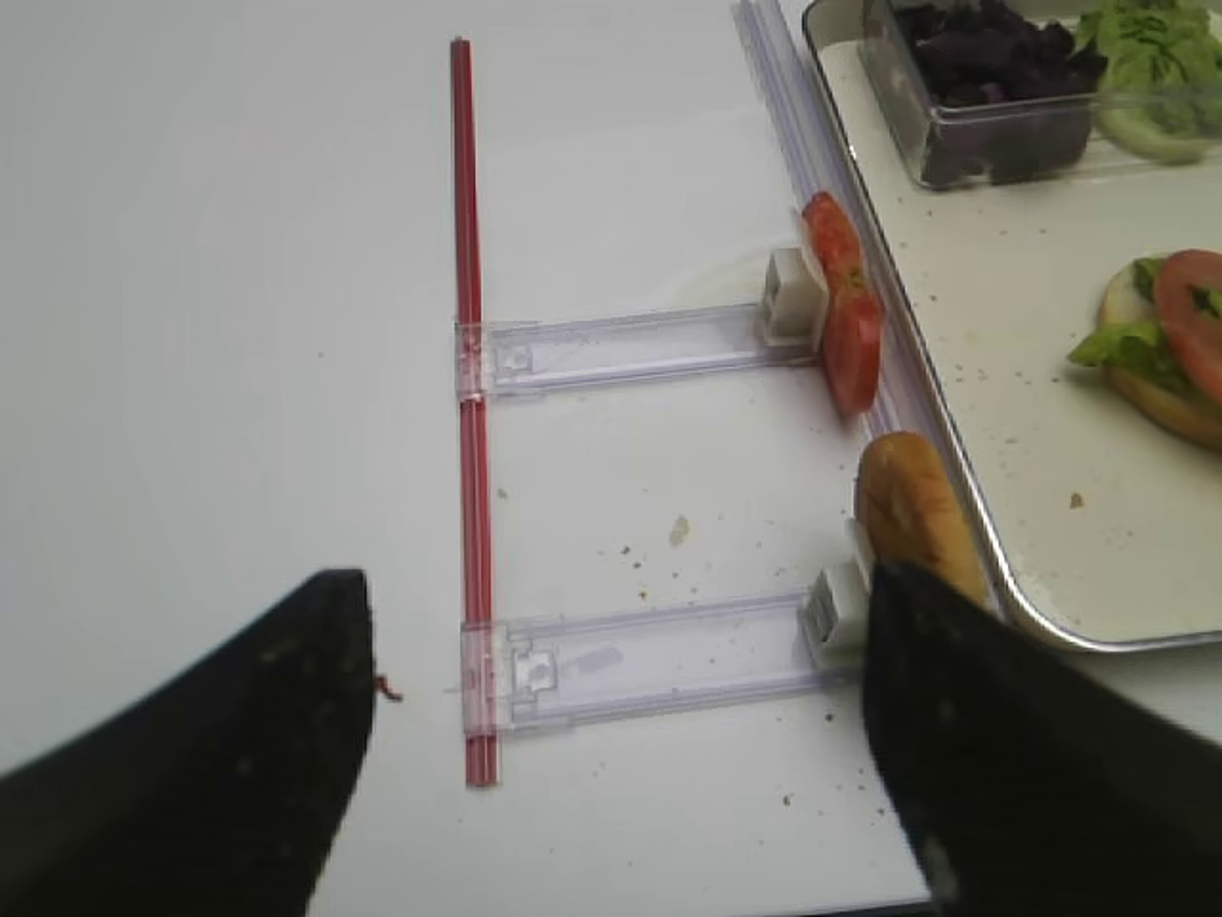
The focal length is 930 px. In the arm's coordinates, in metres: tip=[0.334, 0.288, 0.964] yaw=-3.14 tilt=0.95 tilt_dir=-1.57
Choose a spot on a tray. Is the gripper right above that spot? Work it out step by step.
Tray: pixel (1096, 507)
Where the gripper would land: (612, 862)
Offset right in the picture ≈ 0.176 m
Offset up in the picture ≈ 0.115 m
Picture right, in the arm's axes = (cos(yaw), sin(yaw)) = (cos(-3.14), sin(-3.14)) = (-1.000, -0.002)
Picture up, in the arm's axes = (-sin(yaw), cos(yaw)) = (0.002, -1.000)
Move = offset right × picture right + offset up × picture up = 0.176 × (-1.000, -0.002) + 0.115 × (0.002, -1.000) = (-0.176, -0.115) m
Target = tip + move = (0.334, 0.288) + (-0.176, -0.115) = (0.158, 0.173) m
Length of the move = √((-0.176)² + (-0.115)²) = 0.210 m
Lined up (within 0.02 m)? 0.210 ≥ 0.02, so no
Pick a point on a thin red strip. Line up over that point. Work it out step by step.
Thin red strip: pixel (472, 415)
Where the gripper would land: (612, 862)
Offset right in the picture ≈ -0.054 m
Offset up in the picture ≈ 0.158 m
Picture right, in the arm's axes = (cos(yaw), sin(yaw)) = (cos(-3.14), sin(-3.14)) = (-1.000, -0.002)
Picture up, in the arm's axes = (-sin(yaw), cos(yaw)) = (0.002, -1.000)
Move = offset right × picture right + offset up × picture up = -0.054 × (-1.000, -0.002) + 0.158 × (0.002, -1.000) = (0.054, -0.158) m
Target = tip + move = (0.334, 0.288) + (0.054, -0.158) = (0.388, 0.130) m
Length of the move = √(0.054² + (-0.158)²) = 0.167 m
Lined up already (within 0.02 m)? 0.167 ≥ 0.02, so no
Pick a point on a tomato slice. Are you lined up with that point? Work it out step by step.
Tomato slice: pixel (1190, 276)
Where the gripper would land: (612, 862)
Offset right in the picture ≈ 0.218 m
Offset up in the picture ≈ 0.194 m
Picture right, in the arm's axes = (cos(yaw), sin(yaw)) = (cos(-3.14), sin(-3.14)) = (-1.000, -0.002)
Picture up, in the arm's axes = (-sin(yaw), cos(yaw)) = (0.002, -1.000)
Move = offset right × picture right + offset up × picture up = 0.218 × (-1.000, -0.002) + 0.194 × (0.002, -1.000) = (-0.218, -0.194) m
Target = tip + move = (0.334, 0.288) + (-0.218, -0.194) = (0.116, 0.094) m
Length of the move = √((-0.218)² + (-0.194)²) = 0.292 m
Lined up (within 0.02 m)? 0.292 ≥ 0.02, so no
